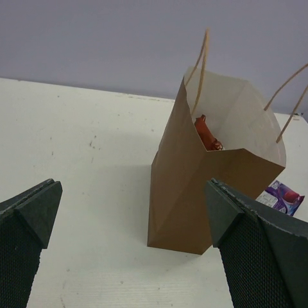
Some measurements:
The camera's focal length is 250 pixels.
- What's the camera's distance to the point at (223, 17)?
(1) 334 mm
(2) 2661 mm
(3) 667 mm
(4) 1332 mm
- (3) 667 mm
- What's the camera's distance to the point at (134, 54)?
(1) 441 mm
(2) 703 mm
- (2) 703 mm
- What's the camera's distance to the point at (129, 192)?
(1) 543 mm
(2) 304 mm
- (1) 543 mm
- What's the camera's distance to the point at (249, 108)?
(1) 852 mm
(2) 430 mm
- (2) 430 mm
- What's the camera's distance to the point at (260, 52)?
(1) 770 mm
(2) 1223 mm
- (1) 770 mm
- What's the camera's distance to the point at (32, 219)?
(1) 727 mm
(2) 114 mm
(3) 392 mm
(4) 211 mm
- (2) 114 mm
